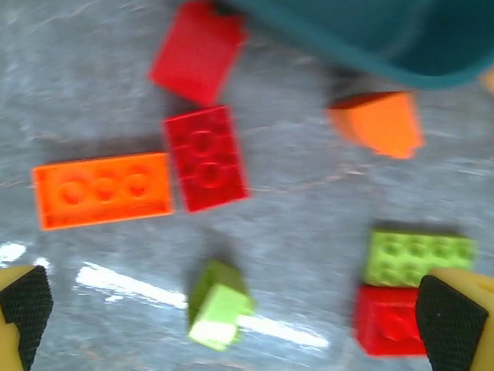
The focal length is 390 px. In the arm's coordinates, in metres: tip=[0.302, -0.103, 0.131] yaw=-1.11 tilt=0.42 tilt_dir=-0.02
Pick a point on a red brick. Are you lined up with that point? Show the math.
Red brick: pixel (205, 157)
Going straight down, the gripper lands at: (195, 196)
Gap right in the picture ≈ 0.005 m
Gap up in the picture ≈ 0.019 m
Picture right, in the arm's axes = (cos(yaw), sin(yaw)) = (cos(-1.11), sin(-1.11)) = (0.445, -0.896)
Picture up, in the arm's axes = (-sin(yaw), cos(yaw)) = (0.896, 0.445)
Move = gap right · picture right + gap up · picture up = 0.005 · (0.445, -0.896) + 0.019 · (0.896, 0.445) = (0.019, 0.004) m
Goal = tip + move = (0.302, -0.103) + (0.019, 0.004) = (0.321, -0.099) m
Length of the move = √(0.019² + 0.004²) = 0.019 m
Lined up (within 0.02 m)? 0.019 < 0.02, so yes
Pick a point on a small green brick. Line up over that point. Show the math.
Small green brick: pixel (218, 306)
Going straight down, the gripper lands at: (195, 196)
Gap right in the picture ≈ 0.010 m
Gap up in the picture ≈ -0.053 m
Picture right, in the arm's axes = (cos(yaw), sin(yaw)) = (cos(-1.11), sin(-1.11)) = (0.445, -0.896)
Picture up, in the arm's axes = (-sin(yaw), cos(yaw)) = (0.896, 0.445)
Move = gap right · picture right + gap up · picture up = 0.010 · (0.445, -0.896) + (-0.053) · (0.896, 0.445) = (-0.043, -0.033) m
Goal = tip + move = (0.302, -0.103) + (-0.043, -0.033) = (0.259, -0.136) m
Length of the move = √((-0.043)² + (-0.033)²) = 0.054 m
Lined up to begin with (within 0.02 m)? 0.054 ≥ 0.02, so no
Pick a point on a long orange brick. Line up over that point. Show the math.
Long orange brick: pixel (102, 189)
Going straight down, the gripper lands at: (195, 196)
Gap right in the picture ≈ -0.045 m
Gap up in the picture ≈ 0.003 m
Picture right, in the arm's axes = (cos(yaw), sin(yaw)) = (cos(-1.11), sin(-1.11)) = (0.445, -0.896)
Picture up, in the arm's axes = (-sin(yaw), cos(yaw)) = (0.896, 0.445)
Move = gap right · picture right + gap up · picture up = -0.045 · (0.445, -0.896) + 0.003 · (0.896, 0.445) = (-0.017, 0.042) m
Goal = tip + move = (0.302, -0.103) + (-0.017, 0.042) = (0.285, -0.061) m
Length of the move = √((-0.017)² + 0.042²) = 0.045 m
Lined up to begin with (within 0.02 m)? 0.045 ≥ 0.02, so no
